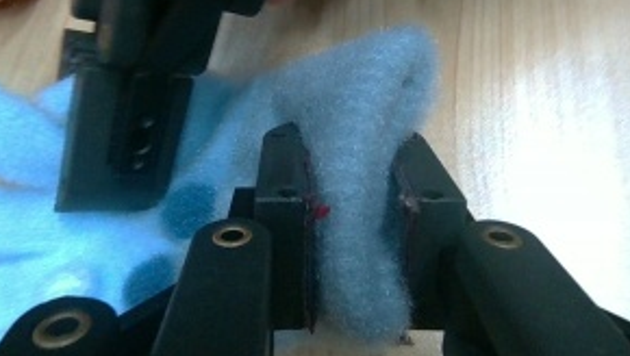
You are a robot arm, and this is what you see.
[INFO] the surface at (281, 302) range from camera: 7.8 cm.
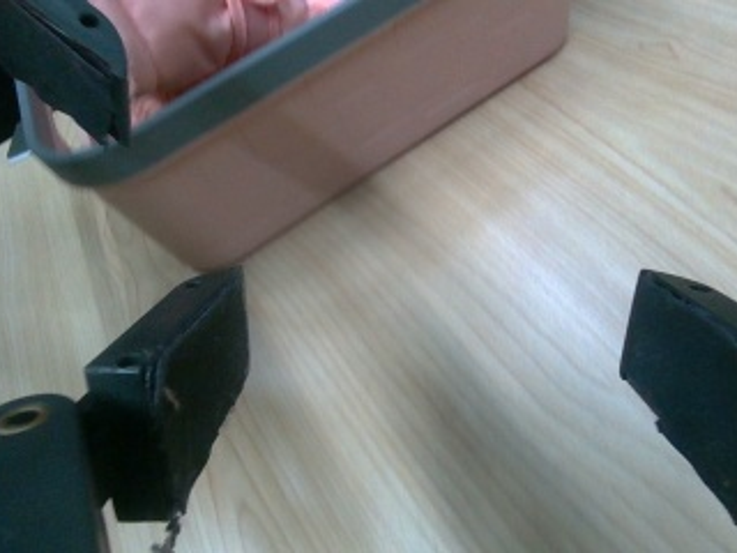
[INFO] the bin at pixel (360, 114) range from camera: 22.7 cm.
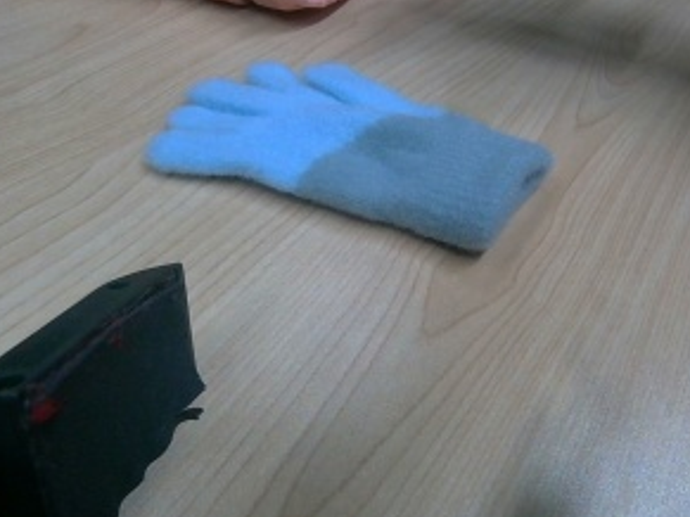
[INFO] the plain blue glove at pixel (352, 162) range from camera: 17.0 cm.
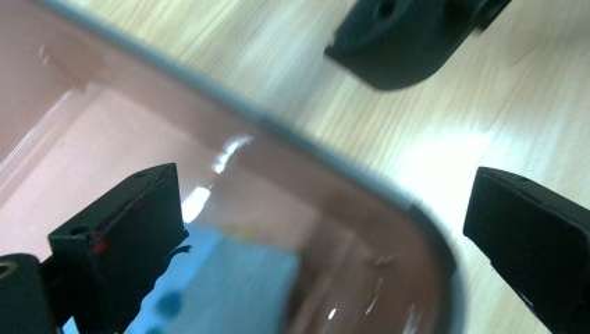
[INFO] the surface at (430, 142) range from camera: 20.6 cm.
